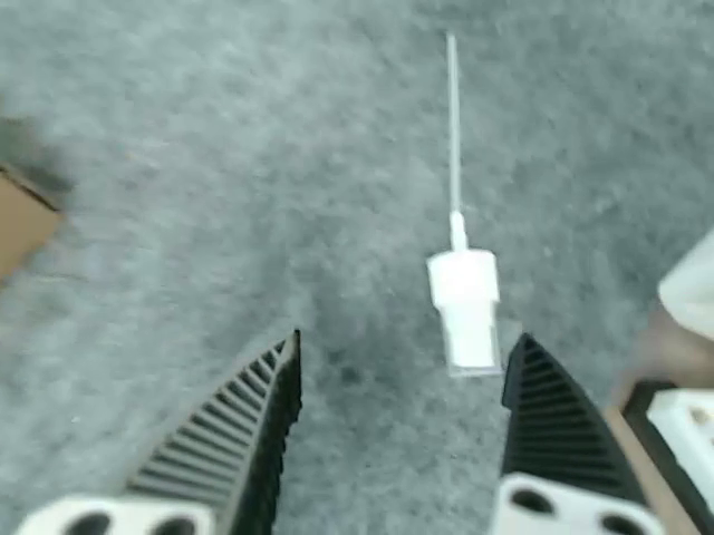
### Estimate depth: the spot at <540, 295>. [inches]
6.9 in

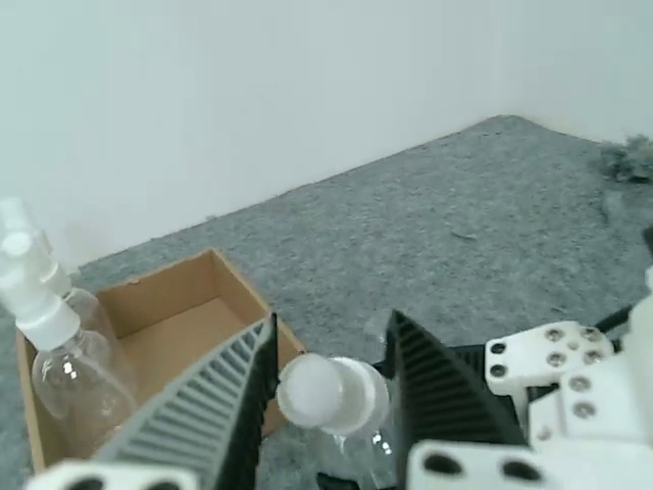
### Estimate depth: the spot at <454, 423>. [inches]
3.5 in

